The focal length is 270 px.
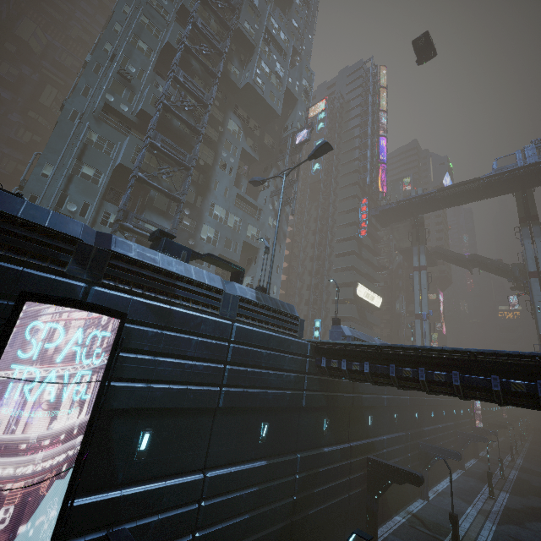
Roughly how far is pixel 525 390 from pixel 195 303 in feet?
44.1

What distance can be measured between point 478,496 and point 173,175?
45765 mm

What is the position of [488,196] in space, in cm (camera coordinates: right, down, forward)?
(3596, -1222, 4469)

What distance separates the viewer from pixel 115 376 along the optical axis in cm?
880

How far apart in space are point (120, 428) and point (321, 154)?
2009 centimetres

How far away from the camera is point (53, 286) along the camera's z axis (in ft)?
26.1

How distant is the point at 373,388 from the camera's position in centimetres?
2208

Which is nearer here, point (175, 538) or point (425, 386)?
point (175, 538)

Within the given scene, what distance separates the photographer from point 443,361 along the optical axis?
12125 mm

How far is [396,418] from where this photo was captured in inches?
985

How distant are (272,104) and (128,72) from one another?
690 inches

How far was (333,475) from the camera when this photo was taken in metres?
16.7

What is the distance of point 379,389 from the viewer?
75.4 feet

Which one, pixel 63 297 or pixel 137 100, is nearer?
pixel 63 297

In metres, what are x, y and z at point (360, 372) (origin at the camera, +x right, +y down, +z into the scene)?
(4.96, 5.61, 14.90)

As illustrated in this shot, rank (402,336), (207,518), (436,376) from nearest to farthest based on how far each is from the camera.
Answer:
(207,518)
(436,376)
(402,336)

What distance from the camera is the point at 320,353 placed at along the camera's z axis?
16.6 meters

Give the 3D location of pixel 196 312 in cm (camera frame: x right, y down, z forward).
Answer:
(-320, 181, 1172)

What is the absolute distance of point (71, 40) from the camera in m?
51.6

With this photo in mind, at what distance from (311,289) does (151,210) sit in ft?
107

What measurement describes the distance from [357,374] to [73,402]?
12.9m

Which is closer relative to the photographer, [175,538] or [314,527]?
[175,538]

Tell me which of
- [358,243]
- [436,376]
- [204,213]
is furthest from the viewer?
[358,243]
